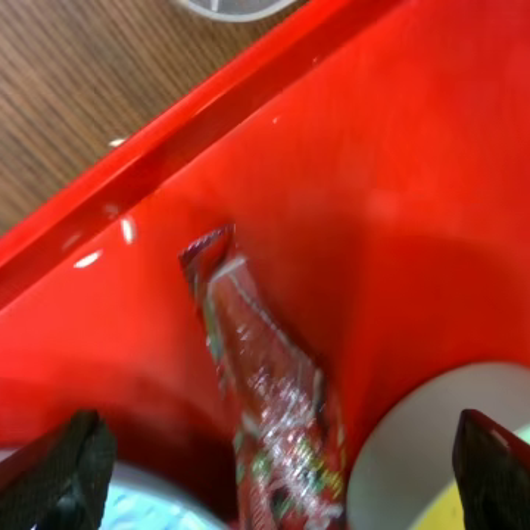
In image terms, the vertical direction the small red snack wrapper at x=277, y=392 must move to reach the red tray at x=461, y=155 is up.
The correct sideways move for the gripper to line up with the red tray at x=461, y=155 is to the right.
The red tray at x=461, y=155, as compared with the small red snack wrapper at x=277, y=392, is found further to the right in the image.
